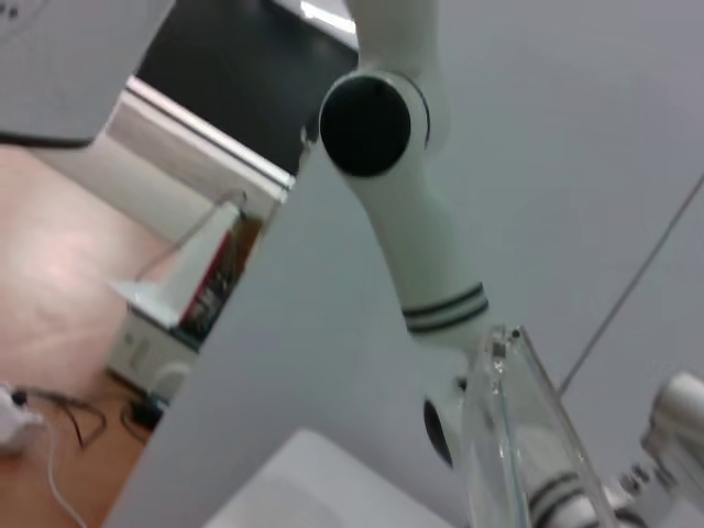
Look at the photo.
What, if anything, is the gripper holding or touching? It is not clear from this view that the gripper is holding or touching anything.
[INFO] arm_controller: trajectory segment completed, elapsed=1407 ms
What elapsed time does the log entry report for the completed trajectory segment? 1407 ms
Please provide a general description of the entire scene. The photograph shows a tilted view of a pale robotic arm with dark round joint covers and dark bands, set against a large grey surface. A transparent object is visible near the lower part of the arm. To the left, a reddish-brown floor holds a box-like item and some cables, with a dark panel above.
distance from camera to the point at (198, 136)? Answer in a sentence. Measured from the camera, the point at (198, 136) is 5.4 m away.
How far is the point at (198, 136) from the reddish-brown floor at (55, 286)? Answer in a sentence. As the crow flies, the point at (198, 136) to the reddish-brown floor at (55, 286) is 3.2 m.
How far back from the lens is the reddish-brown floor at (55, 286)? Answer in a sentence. In camera coordinates, the reddish-brown floor at (55, 286) has a depth of 2.4 m.
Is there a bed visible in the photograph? No, there is no bed visible in the photograph.
